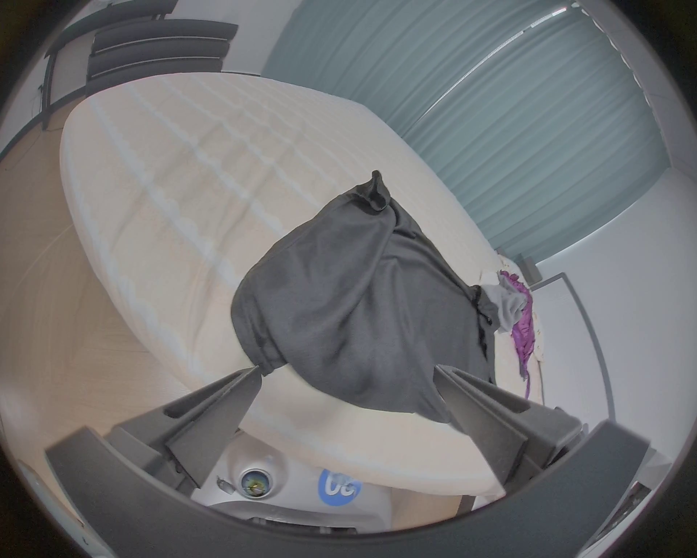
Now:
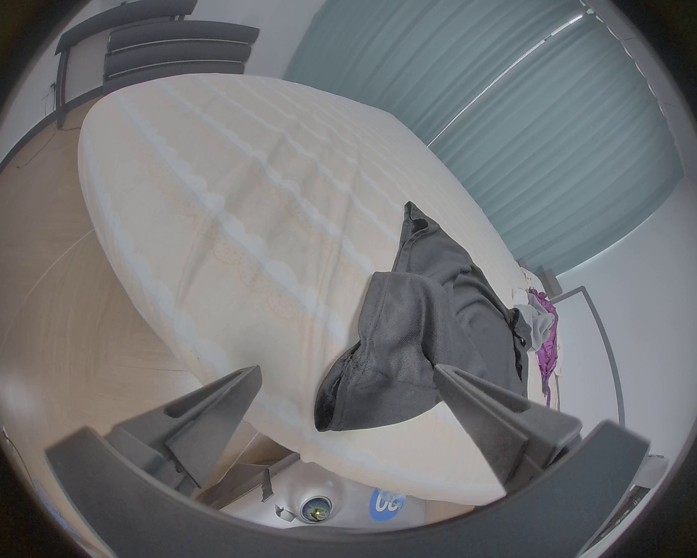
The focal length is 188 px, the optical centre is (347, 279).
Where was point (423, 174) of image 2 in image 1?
[380, 157]
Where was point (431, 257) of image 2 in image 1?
[359, 222]
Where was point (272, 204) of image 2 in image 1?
[192, 176]
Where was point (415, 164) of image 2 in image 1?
[373, 147]
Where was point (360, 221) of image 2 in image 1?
[279, 188]
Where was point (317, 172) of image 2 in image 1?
[245, 150]
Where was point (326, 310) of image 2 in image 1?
[219, 257]
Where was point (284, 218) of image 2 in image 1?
[199, 186]
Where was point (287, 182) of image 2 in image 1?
[211, 159]
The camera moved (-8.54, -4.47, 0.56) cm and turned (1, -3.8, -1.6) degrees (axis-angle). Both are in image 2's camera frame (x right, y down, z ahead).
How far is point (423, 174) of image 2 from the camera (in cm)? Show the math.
Same point in image 1: (380, 157)
Lens distortion: too large to triangulate
Depth by eye ≈ 50.8 cm
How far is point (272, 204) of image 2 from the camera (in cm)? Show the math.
Same point in image 1: (192, 176)
Lens distortion: too large to triangulate
Depth by eye ≈ 16.0 cm
